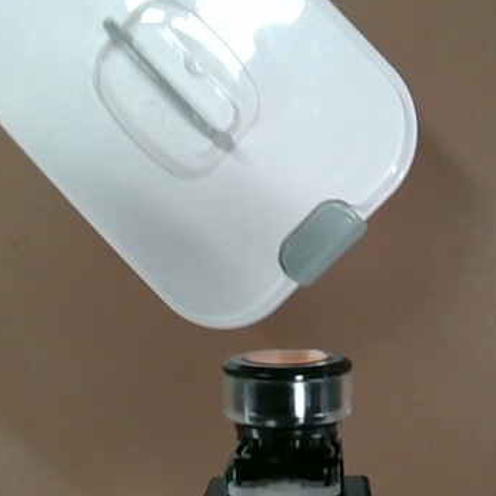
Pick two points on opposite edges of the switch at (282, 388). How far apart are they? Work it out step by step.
Physical size: about 3.1 cm
Edge pixels: (226, 388), (350, 388)
Size in the image = 350 - 226 = 124 px
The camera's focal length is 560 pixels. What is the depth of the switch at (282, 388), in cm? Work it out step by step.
Distance from the camera = focal length * physical size / size in the image = 560 * 3.1 / 124 = 14.0 cm
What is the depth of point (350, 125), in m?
0.382
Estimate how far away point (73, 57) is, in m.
0.413
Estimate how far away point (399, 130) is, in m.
0.377
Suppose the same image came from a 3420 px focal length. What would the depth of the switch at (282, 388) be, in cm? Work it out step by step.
Distance from the camera = focal length * physical size / size in the image = 3420 * 3.1 / 124 = 85.5 cm
